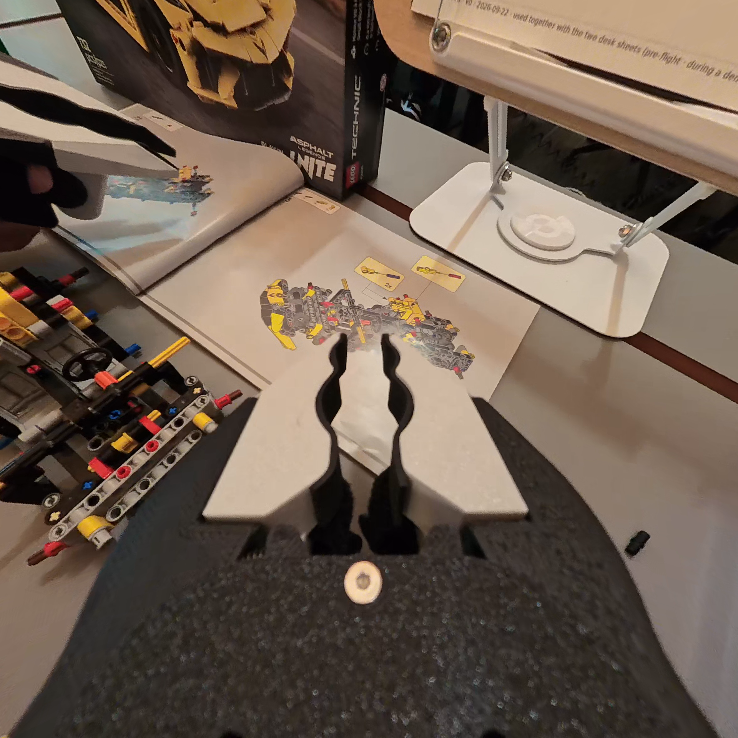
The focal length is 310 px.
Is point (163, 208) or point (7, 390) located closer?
point (7, 390)

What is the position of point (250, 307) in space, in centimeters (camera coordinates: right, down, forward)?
(-9.1, -4.7, 23.8)

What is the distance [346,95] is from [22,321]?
262mm

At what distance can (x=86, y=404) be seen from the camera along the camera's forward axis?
0.512 feet

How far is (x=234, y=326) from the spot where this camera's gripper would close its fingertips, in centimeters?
12.5

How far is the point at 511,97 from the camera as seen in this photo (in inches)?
7.17

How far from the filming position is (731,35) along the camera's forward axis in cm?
13.2

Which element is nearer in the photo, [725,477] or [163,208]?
[725,477]

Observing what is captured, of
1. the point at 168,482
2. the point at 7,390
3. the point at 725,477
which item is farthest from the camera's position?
the point at 725,477

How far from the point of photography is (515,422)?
0.691 feet

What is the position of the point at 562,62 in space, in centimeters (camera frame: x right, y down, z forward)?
(10.3, -16.2, 16.4)

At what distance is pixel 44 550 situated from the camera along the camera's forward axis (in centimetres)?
14.4

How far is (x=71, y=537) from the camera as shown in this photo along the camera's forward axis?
0.143 metres

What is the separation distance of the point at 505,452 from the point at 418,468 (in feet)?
0.075

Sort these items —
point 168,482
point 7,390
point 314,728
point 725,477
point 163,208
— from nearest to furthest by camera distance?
point 314,728, point 168,482, point 7,390, point 725,477, point 163,208

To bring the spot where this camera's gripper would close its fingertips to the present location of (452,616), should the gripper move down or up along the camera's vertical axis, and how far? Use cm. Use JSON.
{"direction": "down", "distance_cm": 5.2}

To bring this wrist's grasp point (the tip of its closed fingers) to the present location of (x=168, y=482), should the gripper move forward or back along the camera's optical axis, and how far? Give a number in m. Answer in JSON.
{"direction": "back", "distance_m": 0.082}

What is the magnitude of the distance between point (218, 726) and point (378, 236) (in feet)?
0.996

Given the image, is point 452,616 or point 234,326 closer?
point 452,616

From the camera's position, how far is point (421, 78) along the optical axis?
1.587 meters

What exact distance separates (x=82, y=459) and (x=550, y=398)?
292 mm

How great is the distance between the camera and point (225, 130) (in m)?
0.330

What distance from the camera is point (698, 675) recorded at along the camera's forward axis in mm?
151

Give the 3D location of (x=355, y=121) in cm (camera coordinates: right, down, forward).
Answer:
(-1.1, -21.2, 26.5)

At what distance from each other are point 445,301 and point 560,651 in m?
0.238

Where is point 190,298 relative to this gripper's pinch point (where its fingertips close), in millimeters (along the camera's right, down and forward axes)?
(-136, -39, 85)

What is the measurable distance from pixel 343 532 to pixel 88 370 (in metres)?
0.165
